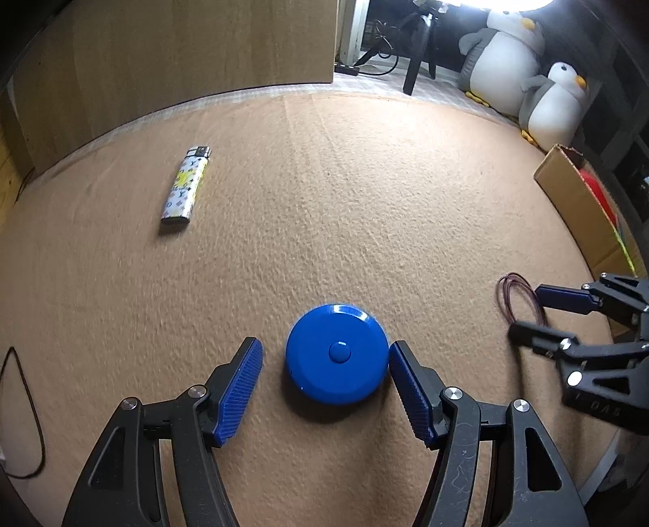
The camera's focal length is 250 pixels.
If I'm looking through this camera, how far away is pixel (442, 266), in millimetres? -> Looks like 153 mm.
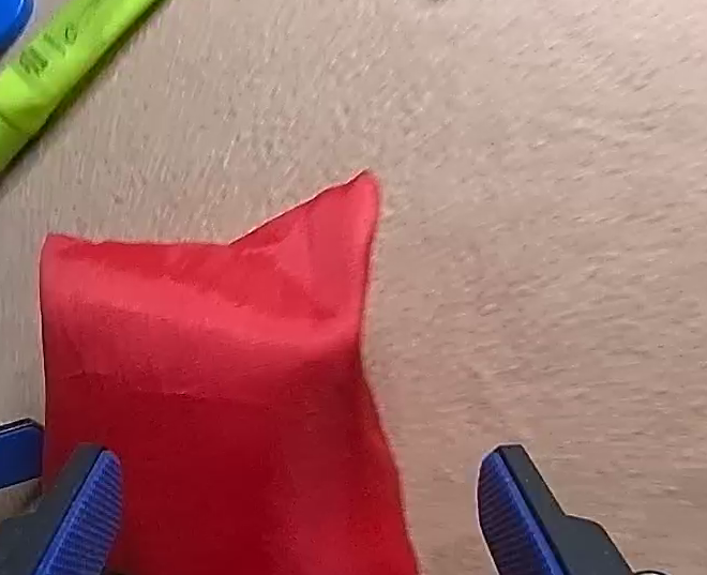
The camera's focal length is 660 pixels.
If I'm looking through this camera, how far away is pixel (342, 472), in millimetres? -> Looks like 119 mm.
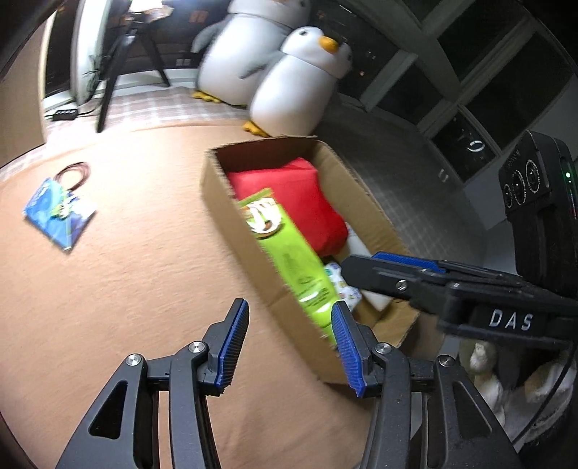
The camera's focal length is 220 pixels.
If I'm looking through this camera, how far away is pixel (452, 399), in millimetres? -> Looks like 43 mm.
